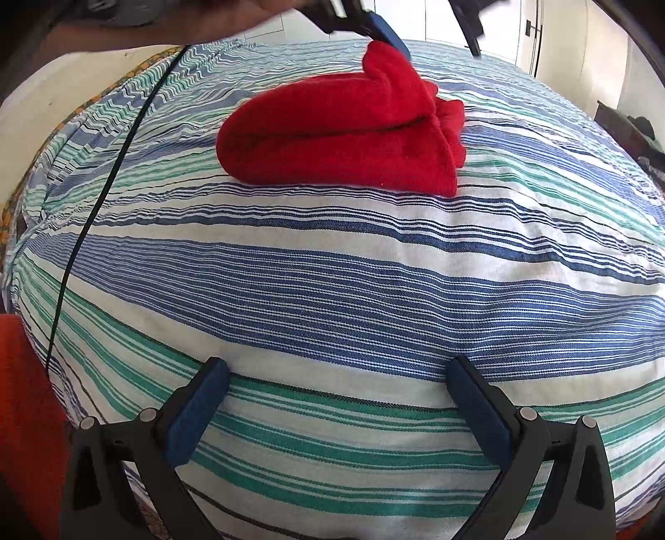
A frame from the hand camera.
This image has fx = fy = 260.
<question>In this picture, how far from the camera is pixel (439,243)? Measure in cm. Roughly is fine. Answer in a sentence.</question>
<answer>The camera is separated from pixel (439,243) by 12 cm.</answer>
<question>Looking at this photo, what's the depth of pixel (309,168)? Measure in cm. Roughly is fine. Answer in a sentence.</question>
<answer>Looking through the camera, pixel (309,168) is about 15 cm away.</answer>
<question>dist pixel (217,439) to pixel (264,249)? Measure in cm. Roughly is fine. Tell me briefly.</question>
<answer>Straight-line distance, pixel (217,439) to pixel (264,249): 10 cm.</answer>
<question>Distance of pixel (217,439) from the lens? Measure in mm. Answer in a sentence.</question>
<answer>From the viewpoint of this photo, pixel (217,439) is 87 mm away.</answer>
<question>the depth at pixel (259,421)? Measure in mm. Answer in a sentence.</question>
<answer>Seen from the camera, pixel (259,421) lies at a depth of 91 mm.</answer>
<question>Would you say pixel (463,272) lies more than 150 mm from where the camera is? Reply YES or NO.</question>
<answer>NO</answer>
